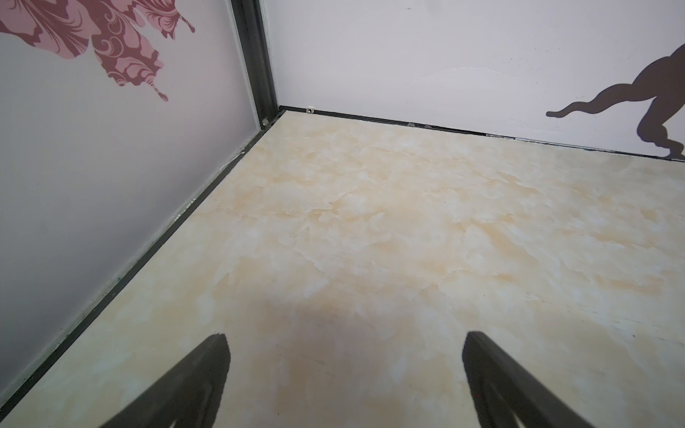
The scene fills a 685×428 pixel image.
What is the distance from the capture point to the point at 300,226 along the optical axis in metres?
0.258

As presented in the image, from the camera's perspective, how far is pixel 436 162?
0.330 meters

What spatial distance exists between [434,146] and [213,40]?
338 mm

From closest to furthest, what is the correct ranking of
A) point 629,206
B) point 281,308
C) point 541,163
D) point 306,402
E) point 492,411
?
point 492,411
point 306,402
point 281,308
point 629,206
point 541,163

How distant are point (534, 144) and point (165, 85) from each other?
0.490 metres

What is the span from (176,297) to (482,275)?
259 mm

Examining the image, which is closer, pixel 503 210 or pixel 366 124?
pixel 503 210

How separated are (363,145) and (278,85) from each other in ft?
0.710

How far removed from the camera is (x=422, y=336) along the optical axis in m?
0.187

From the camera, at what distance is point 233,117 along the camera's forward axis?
1.326 feet

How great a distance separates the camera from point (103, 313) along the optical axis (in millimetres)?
200

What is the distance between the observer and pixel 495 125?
0.399m

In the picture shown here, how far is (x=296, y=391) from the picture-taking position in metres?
0.166

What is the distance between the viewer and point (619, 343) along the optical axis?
7.20 inches

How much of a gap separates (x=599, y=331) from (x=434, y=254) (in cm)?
12.5

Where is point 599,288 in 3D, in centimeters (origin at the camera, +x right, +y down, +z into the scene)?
(21.5, 5.8, 21.1)

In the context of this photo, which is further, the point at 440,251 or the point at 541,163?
the point at 541,163

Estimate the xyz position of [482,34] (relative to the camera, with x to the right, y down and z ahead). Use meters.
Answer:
(0.193, -0.231, 0.335)

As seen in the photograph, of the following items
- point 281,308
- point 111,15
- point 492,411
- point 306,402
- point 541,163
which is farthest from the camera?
point 541,163

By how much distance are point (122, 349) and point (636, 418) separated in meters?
0.338

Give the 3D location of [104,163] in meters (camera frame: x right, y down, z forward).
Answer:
(-0.232, -0.046, 0.244)

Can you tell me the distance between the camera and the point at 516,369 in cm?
7.3
